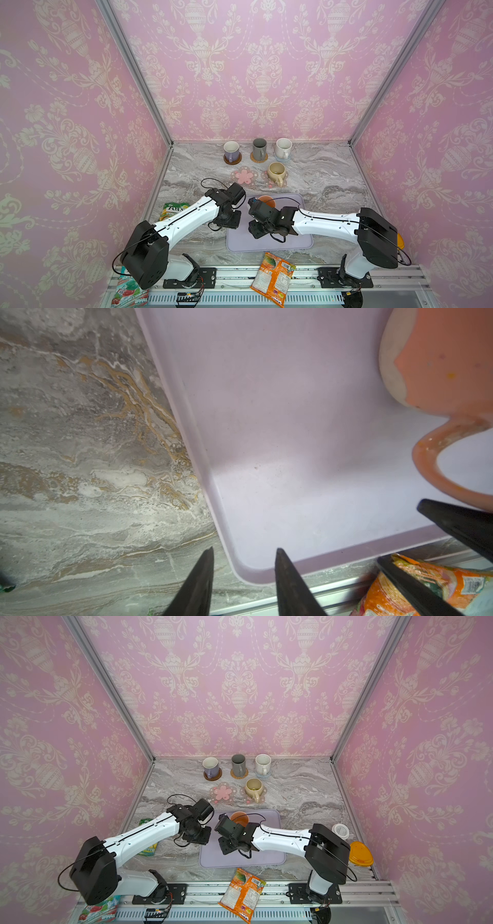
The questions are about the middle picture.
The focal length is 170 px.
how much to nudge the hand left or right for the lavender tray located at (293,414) About 4 cm right, I think.
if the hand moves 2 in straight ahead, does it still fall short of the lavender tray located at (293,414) yes
